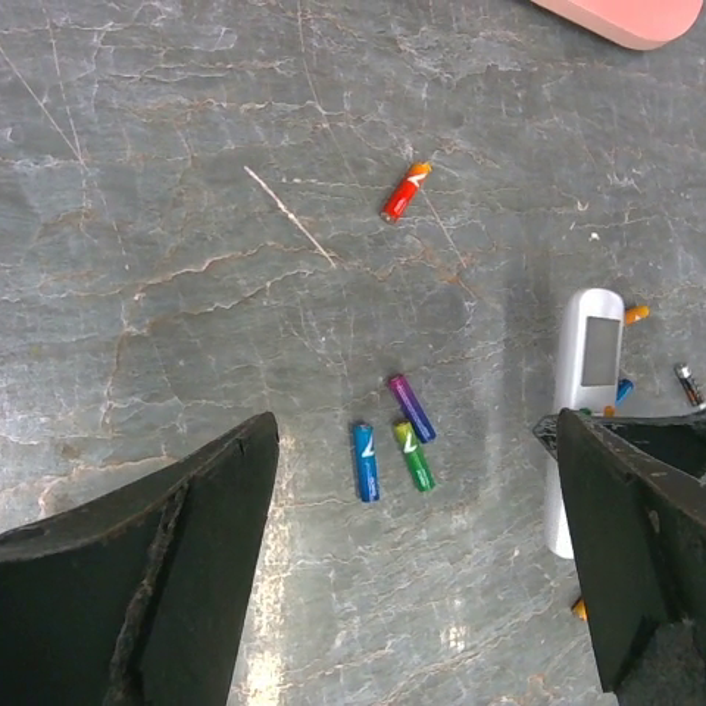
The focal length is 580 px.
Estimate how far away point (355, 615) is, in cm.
31.9
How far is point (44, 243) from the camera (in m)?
0.25
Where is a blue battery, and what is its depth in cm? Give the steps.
Position in the image: (364, 440)
Edges: (361, 422), (370, 501)
Size in pixels = sqrt((370 - 361)**2 + (501 - 422)**2) = 80 px
Actual size ~ 4.4 cm
Distance from the camera = focal length * actual size / size in pixels = 580 * 4.4 / 80 = 31.9 cm
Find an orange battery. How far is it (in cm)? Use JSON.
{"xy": [409, 187], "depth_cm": 33.9}
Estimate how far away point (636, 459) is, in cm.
11.7
